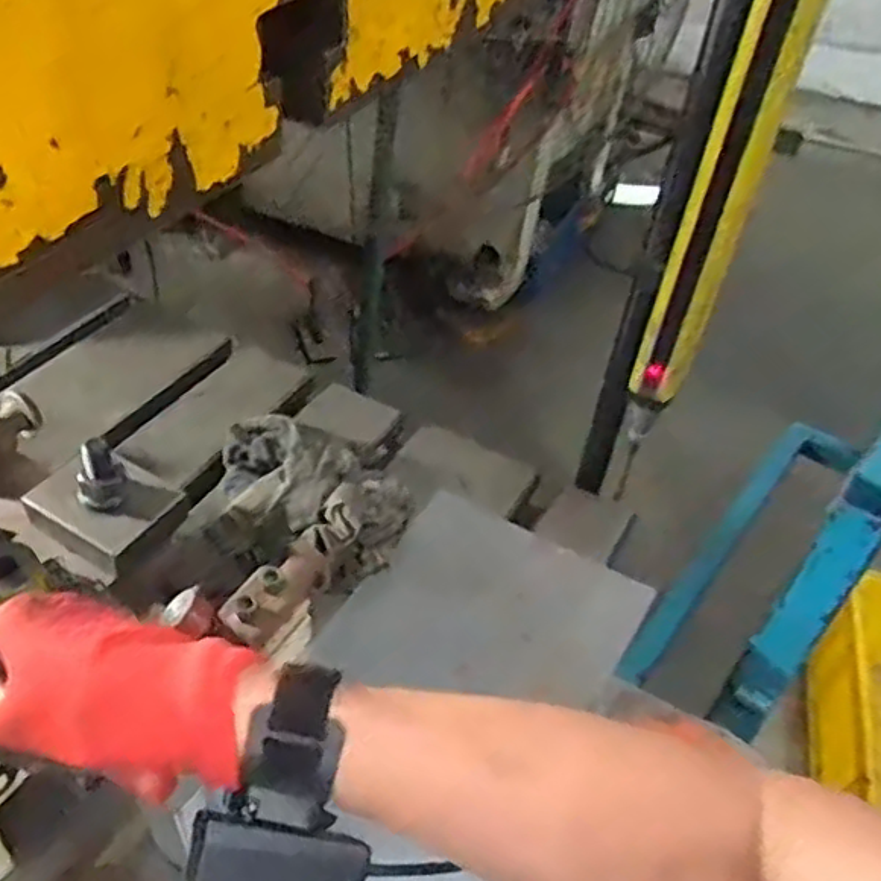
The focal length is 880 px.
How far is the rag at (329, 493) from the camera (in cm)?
75.3
